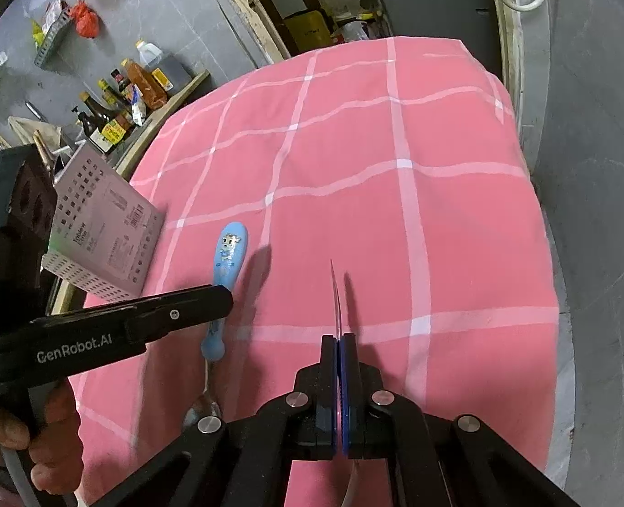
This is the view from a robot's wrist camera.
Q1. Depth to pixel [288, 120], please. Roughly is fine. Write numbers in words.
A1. eleven inches

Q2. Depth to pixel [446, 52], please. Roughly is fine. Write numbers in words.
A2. ten inches

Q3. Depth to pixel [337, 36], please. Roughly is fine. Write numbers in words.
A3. forty-nine inches

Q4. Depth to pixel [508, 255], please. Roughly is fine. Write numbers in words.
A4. five inches

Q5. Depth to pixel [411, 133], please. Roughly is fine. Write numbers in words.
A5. seven inches

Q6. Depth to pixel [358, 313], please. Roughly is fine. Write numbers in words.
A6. five inches

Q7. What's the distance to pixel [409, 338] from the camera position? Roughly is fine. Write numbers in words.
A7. five inches

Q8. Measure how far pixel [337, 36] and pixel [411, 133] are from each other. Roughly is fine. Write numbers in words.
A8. sixty-two inches

